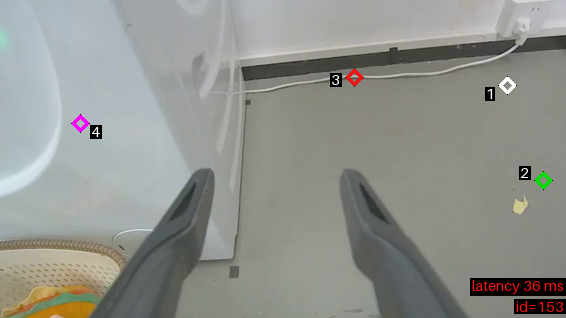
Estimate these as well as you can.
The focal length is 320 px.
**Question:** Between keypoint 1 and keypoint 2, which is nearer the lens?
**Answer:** Keypoint 2

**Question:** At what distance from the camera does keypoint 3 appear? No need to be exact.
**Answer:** 86 centimetres

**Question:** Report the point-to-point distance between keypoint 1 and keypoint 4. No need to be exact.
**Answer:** 90 centimetres

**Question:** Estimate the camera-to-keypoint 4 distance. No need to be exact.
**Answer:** 29 centimetres

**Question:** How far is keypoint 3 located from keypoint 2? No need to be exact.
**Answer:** 47 centimetres

